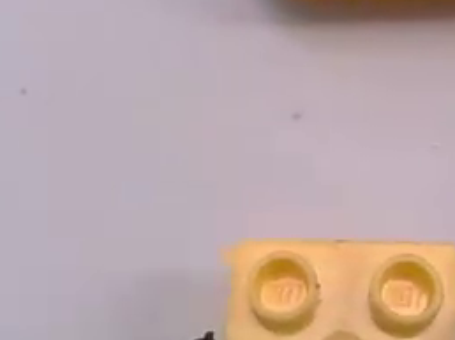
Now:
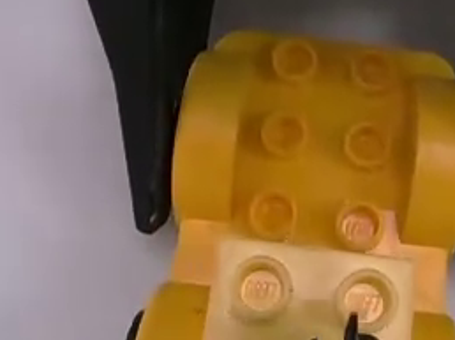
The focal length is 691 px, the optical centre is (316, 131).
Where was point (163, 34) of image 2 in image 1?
out of view
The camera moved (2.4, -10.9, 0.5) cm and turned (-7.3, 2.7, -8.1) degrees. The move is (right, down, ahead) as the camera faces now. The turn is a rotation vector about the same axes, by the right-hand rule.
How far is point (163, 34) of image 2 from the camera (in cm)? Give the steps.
Same point in image 1: out of view, so can't triangulate
Depth by eye ≈ 11.9 cm
